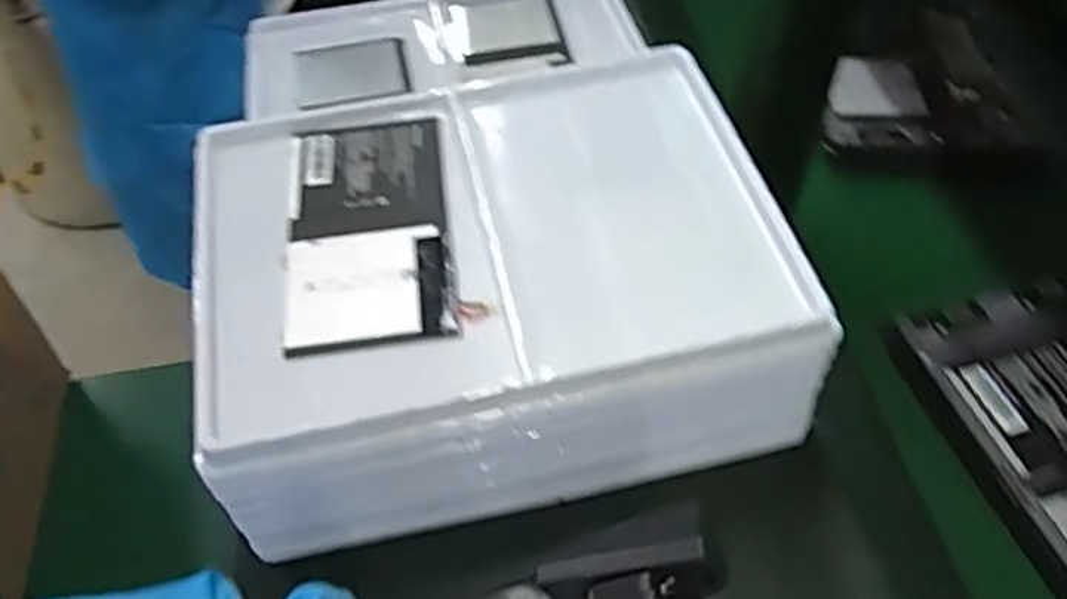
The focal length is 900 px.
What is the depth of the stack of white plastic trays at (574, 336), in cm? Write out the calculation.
Edge pixels: (193, 431), (833, 303)
Physical span ≈ 39.7 cm
Span in pixels = √((833 - 193)² + (431 - 303)²) = 653 px
Distance = focal length × physical span / span in pixels = 900 × 39.7 / 653 = 54.7 cm
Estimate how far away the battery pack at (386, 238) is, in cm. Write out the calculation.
Edge pixels: (385, 125), (385, 344)
Physical span ≈ 12.6 cm
Span in pixels = 344 - 125 = 219 px
Distance = focal length × physical span / span in pixels = 900 × 12.6 / 219 = 51.8 cm
